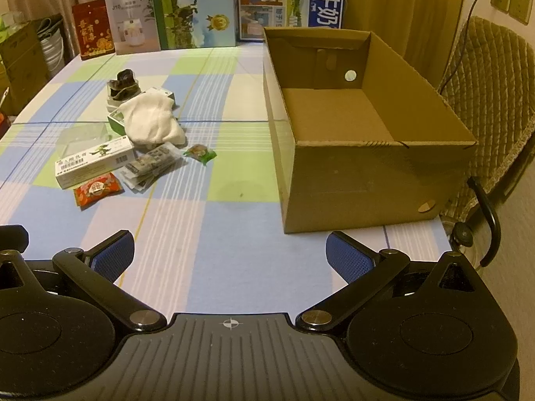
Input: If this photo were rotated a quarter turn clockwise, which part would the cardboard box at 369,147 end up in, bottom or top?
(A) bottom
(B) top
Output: (A) bottom
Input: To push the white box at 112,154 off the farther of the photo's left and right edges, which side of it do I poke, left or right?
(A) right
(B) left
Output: (B) left
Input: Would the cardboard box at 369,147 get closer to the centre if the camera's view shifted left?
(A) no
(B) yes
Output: (A) no
